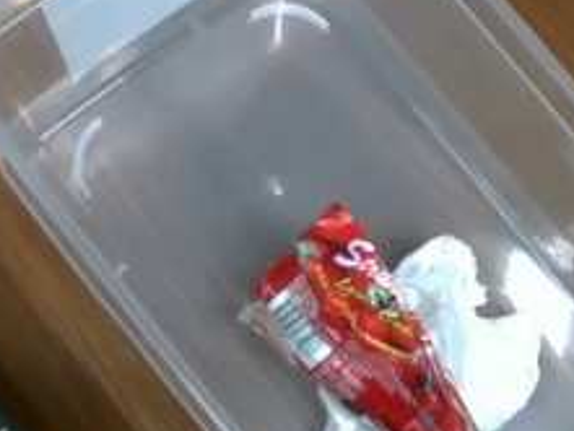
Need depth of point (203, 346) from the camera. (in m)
0.393 m
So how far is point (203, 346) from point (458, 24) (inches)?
7.2 in
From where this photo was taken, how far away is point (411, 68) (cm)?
42.6 cm
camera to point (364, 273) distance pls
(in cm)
32.8 cm
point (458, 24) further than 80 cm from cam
No
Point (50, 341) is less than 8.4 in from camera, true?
No
